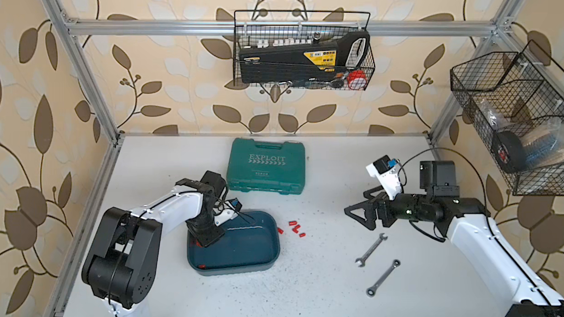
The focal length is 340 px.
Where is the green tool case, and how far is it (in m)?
(253, 166), 1.081 m
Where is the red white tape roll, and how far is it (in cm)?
(356, 79), 87.5 cm
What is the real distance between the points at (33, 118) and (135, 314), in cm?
58.6
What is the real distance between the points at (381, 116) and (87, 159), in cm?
100.6
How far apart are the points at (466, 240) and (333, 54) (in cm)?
51.4
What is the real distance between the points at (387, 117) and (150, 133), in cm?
87.3
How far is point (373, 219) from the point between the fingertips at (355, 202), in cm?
10.5
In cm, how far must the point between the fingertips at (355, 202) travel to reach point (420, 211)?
16.4
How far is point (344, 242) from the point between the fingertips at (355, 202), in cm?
19.5
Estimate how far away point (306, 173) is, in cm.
109.3
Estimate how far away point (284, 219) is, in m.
1.013
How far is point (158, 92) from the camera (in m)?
1.122
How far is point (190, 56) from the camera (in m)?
1.019
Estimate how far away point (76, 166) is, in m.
1.015
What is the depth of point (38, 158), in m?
0.868
